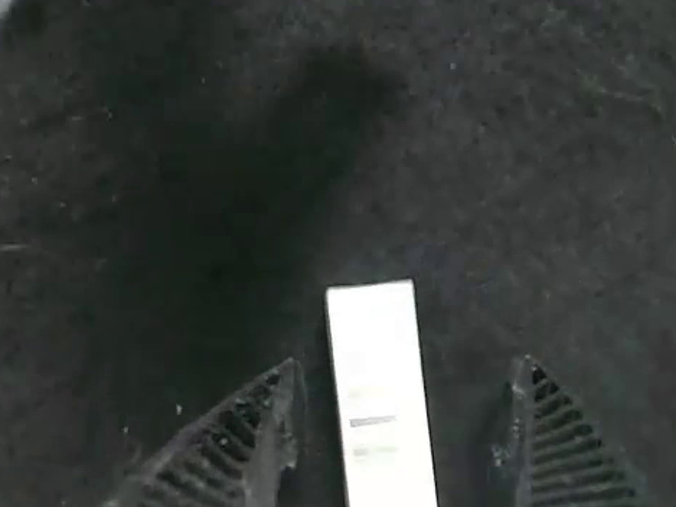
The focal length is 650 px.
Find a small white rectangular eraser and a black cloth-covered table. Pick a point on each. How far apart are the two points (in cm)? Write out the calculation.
Small white rectangular eraser: pixel (381, 450), depth ≈ 12.5 cm
Black cloth-covered table: pixel (632, 133), depth ≈ 14.9 cm
Offset in the image plane ≈ 8.8 cm
Depth offset = 14.9 − 12.5 = 2.4 cm
Total distance = √(offset in the image plane² + depth offset²) = √(8.8² + 2.4²) = 9.1 cm
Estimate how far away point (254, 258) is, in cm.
14.2
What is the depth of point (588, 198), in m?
0.148
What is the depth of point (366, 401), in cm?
12.6
